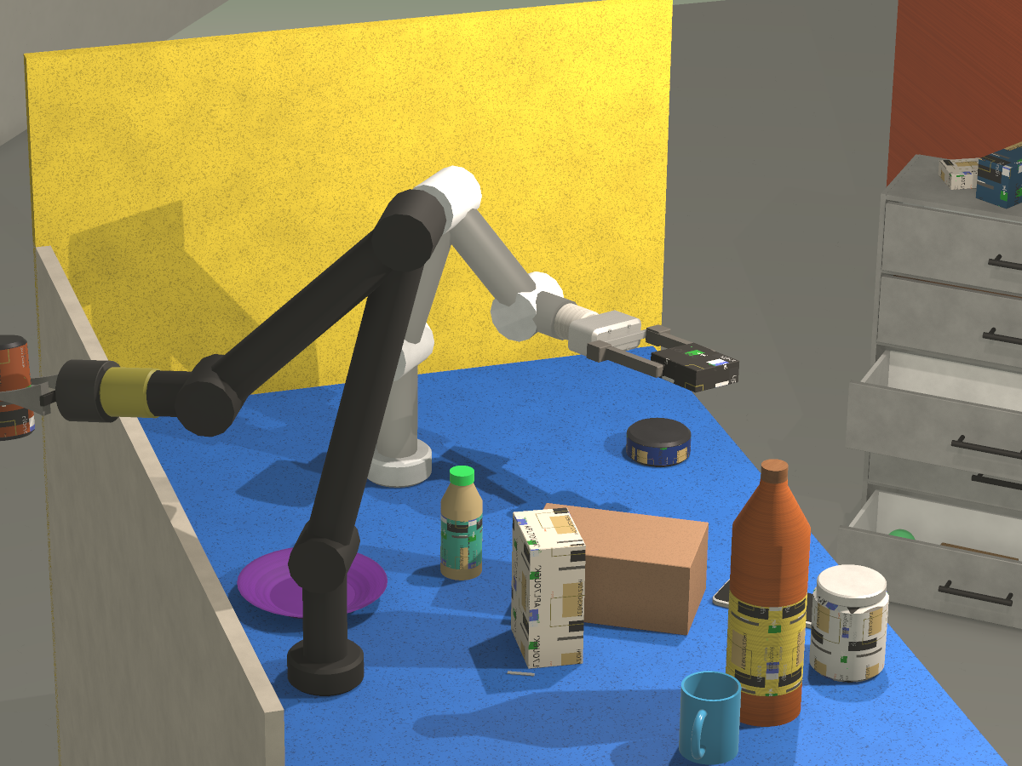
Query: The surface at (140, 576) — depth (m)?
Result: About 4.06 m.
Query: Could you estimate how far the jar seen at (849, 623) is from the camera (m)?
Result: About 3.99 m.
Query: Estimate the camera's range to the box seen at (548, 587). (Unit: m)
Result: About 4.01 m.
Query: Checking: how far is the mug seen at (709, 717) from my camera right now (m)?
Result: About 3.83 m.
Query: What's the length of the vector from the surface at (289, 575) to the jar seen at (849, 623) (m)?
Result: About 0.71 m.
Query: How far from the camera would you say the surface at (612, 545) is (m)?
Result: About 4.13 m.
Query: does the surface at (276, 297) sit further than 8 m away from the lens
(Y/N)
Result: N.
